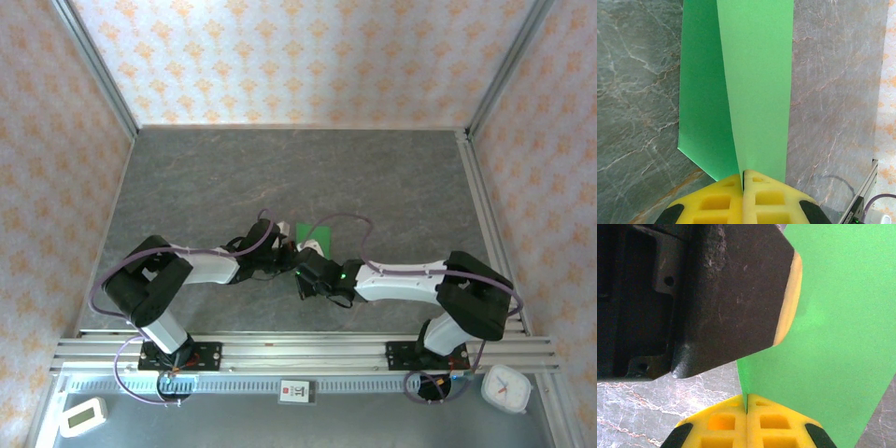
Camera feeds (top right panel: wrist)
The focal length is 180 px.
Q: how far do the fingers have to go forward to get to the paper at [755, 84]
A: ~0.044 meters
